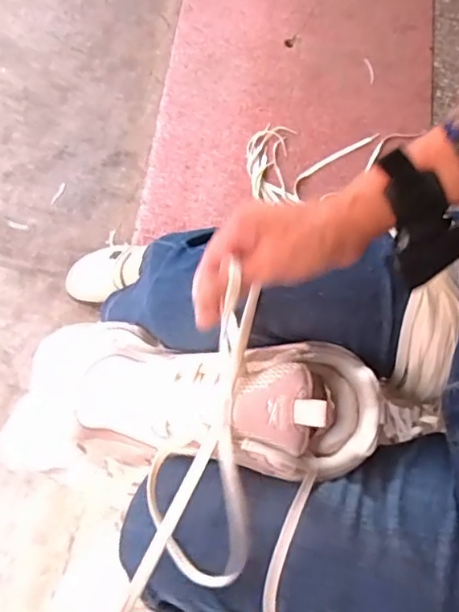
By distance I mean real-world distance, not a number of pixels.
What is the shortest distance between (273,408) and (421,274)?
0.446 feet

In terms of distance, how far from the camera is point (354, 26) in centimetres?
94.1

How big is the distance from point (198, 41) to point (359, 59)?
12.44 inches

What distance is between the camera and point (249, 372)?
41.6 centimetres

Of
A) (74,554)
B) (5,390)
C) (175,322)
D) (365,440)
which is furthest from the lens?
(5,390)

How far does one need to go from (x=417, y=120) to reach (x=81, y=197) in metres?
0.62

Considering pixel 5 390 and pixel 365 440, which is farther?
pixel 5 390

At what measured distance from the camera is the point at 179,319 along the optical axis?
0.46 metres

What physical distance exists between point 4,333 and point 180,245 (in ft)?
1.82

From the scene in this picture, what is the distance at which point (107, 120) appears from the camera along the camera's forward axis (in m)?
0.98

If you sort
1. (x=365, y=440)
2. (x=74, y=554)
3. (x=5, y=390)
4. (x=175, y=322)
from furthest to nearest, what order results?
1. (x=5, y=390)
2. (x=74, y=554)
3. (x=175, y=322)
4. (x=365, y=440)

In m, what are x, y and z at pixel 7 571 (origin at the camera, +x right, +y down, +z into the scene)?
(-0.288, 0.343, 0.921)

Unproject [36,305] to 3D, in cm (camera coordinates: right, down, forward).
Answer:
(-29.9, -1.8, 96.3)

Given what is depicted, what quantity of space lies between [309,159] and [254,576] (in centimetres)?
68.7

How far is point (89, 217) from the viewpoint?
963mm

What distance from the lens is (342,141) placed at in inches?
36.56

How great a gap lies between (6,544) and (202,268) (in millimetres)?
710

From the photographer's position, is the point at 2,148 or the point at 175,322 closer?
the point at 175,322

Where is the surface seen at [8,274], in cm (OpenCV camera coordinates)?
(-35.1, -6.8, 97.8)

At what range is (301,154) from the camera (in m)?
0.93

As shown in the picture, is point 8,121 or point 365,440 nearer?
point 365,440

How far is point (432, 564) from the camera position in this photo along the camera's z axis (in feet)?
1.29

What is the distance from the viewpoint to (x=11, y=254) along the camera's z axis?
0.99m
